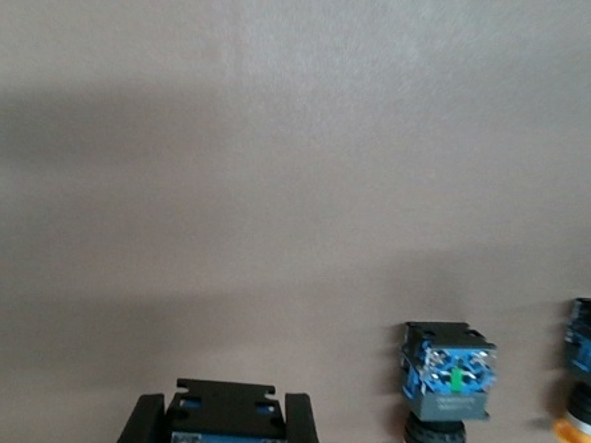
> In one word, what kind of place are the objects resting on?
Surface
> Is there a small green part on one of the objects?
Yes, there is a small green part on one of the objects.
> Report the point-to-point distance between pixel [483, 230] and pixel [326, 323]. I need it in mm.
87
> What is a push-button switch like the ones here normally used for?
Controlling an electrical circuit
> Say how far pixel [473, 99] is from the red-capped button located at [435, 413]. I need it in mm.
145
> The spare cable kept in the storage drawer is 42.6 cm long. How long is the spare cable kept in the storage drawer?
The spare cable is 42.6 cm long.
